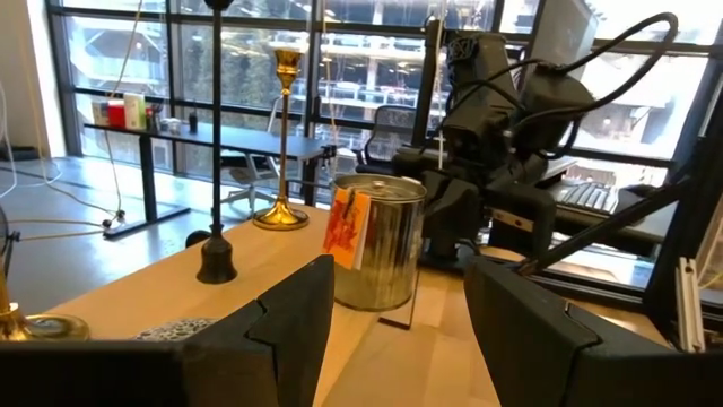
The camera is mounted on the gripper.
1. How much farther from the camera is point x=197, y=223 than point x=408, y=339?
2.49 m more distance.
2. How much farther from the camera is point x=664, y=91 than point x=510, y=170?
2.47 m more distance.
3. What depth would a depth sensor at the camera report for point x=244, y=71?
About 3.64 m from the camera.
4. How far is point x=371, y=36 from where the picture was taken?
Point x=371, y=36 sits about 3.30 m away.
5. Compute the depth of point x=342, y=83 in camera coordinates.
Close to 3.47 m.
6. Between point x=664, y=91 and point x=371, y=36, what's the distance?
Somewhere around 2.43 m.
